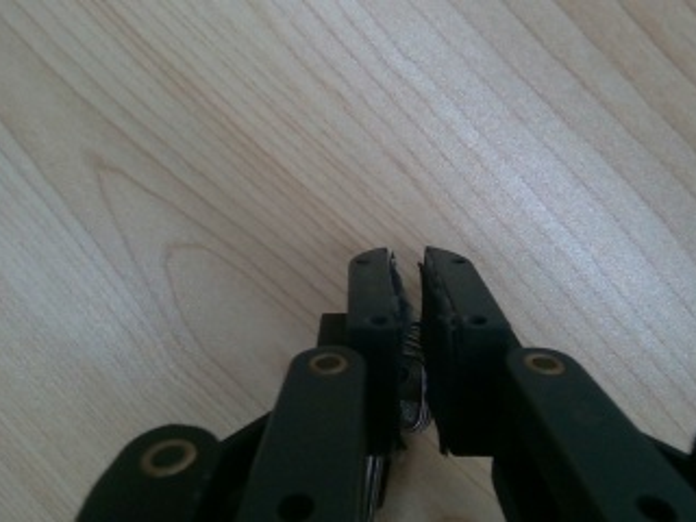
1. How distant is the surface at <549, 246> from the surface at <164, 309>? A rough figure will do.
approximately 4 in
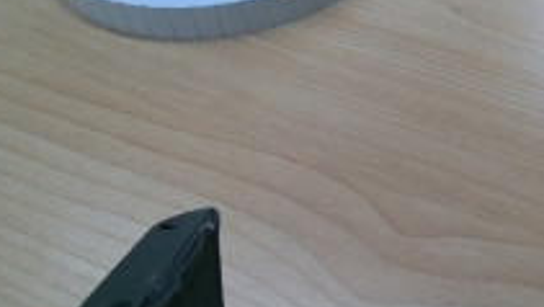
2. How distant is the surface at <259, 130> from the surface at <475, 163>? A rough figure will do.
approximately 3 in
